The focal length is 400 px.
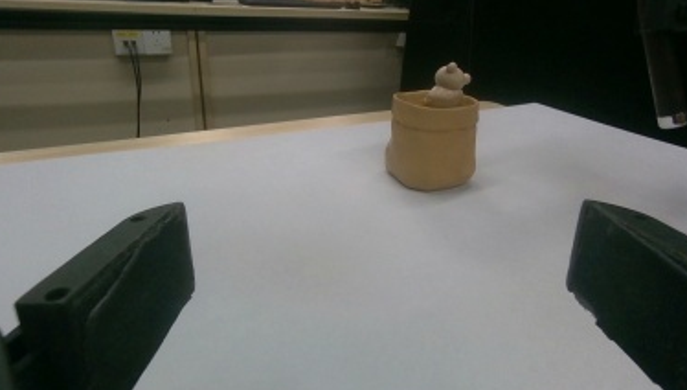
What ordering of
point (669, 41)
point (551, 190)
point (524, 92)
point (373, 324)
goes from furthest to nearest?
point (524, 92)
point (551, 190)
point (669, 41)
point (373, 324)

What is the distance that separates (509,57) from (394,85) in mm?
777

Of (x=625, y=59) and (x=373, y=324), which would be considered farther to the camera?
(x=625, y=59)

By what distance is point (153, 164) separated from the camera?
371 millimetres

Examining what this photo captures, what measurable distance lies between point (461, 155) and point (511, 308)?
0.154 m

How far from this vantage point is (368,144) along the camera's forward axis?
0.456m

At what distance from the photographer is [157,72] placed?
1.360 metres

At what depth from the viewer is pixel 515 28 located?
1.076 metres

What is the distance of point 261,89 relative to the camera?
1570 millimetres

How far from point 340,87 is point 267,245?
60.31 inches

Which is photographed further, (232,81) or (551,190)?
(232,81)

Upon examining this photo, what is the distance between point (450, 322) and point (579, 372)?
6.4cm

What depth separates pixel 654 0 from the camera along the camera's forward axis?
0.293 meters

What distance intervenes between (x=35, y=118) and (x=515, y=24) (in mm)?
1476

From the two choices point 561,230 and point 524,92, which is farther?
point 524,92

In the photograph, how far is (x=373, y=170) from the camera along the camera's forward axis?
1.296 ft

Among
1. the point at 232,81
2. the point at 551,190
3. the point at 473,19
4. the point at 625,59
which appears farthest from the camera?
the point at 232,81

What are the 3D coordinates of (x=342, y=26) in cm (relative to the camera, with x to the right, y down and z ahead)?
(-0.4, -63.1, 148.3)

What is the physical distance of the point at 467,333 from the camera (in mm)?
214

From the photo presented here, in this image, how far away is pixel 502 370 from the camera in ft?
0.638

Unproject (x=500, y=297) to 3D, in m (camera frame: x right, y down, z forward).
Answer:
(0.095, 0.061, 0.241)

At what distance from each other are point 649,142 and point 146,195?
24.07 inches

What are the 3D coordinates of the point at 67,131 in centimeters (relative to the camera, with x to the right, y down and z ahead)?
(-92.3, -21.2, 130.3)
